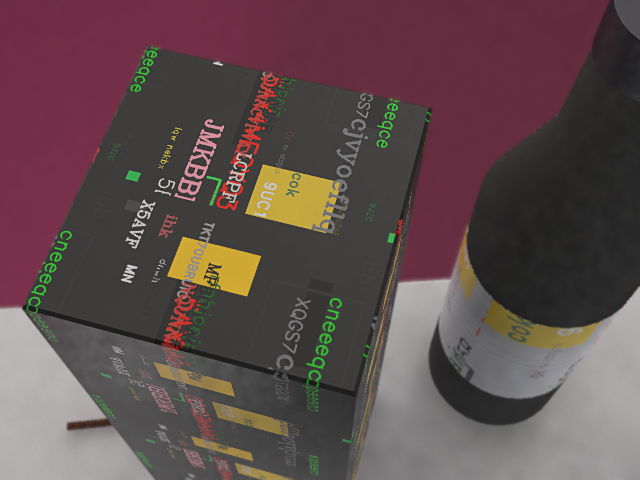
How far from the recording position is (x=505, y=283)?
0.268 metres

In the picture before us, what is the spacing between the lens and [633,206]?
23.2cm

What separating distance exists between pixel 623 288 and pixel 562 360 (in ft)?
0.190

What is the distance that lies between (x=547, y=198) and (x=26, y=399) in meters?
0.259

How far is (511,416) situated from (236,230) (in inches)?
8.85

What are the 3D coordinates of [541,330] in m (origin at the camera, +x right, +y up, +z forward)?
(0.074, -0.030, 0.280)

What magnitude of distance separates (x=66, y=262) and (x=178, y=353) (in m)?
0.031

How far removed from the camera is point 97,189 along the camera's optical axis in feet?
0.609

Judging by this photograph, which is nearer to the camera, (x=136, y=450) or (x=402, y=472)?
(x=136, y=450)

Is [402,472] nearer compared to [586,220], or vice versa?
[586,220]

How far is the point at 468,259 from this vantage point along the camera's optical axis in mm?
288

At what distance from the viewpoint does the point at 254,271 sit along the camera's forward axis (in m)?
0.176

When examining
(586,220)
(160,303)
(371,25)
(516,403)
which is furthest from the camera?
(371,25)

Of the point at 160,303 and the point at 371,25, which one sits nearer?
the point at 160,303

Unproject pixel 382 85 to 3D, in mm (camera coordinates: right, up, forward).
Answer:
(112, 278, 1517)

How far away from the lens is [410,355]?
39.3 cm

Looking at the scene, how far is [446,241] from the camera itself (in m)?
1.367

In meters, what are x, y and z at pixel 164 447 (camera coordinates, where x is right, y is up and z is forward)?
(-0.047, -0.063, 0.257)

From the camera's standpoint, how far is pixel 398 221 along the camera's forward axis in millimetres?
182

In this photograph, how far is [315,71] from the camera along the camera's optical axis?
1532 mm

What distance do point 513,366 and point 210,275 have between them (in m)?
0.171

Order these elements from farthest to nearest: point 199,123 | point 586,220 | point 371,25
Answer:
point 371,25, point 586,220, point 199,123

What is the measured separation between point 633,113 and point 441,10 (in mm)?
1466
